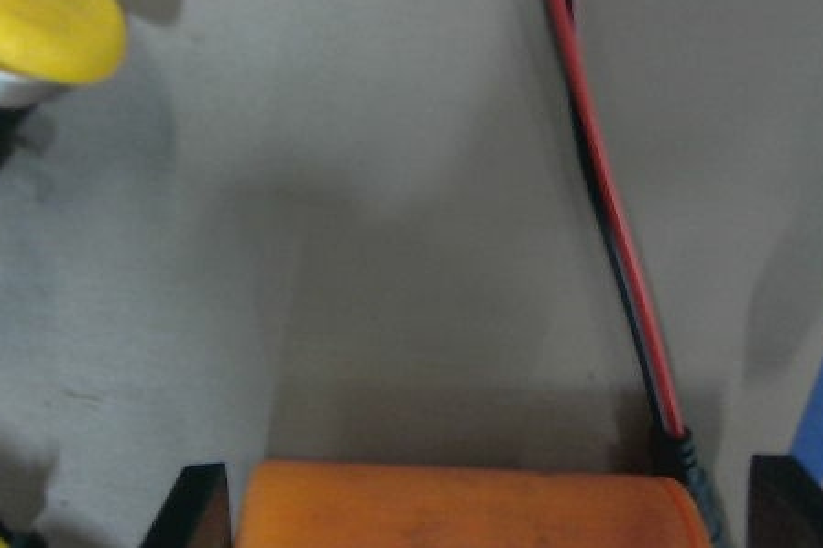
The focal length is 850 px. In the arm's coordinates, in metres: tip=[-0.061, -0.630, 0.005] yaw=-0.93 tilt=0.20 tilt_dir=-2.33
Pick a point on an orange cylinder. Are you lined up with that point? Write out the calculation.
Orange cylinder: at (468, 537)
Spot straight below the gripper: (481, 478)
Gap right in the image ~ -0.004 m
Gap up in the image ~ 0.002 m
Image right, in the arm's axes = (cos(yaw), sin(yaw)) = (cos(-0.93), sin(-0.93)) = (0.598, -0.802)
Image up, in the arm's axes = (-sin(yaw), cos(yaw)) = (0.802, 0.598)
Move = gap right * image right + gap up * image up = -0.004 * (0.598, -0.802) + 0.002 * (0.802, 0.598) = (-0.001, 0.004) m
New position = tip + move = (-0.061, -0.630) + (-0.001, 0.004) = (-0.062, -0.626) m
Length of the move = sqrt((-0.001)**2 + 0.004**2) = 0.004 m
Lined up (within 0.02 m)? 0.004 < 0.02, so yes
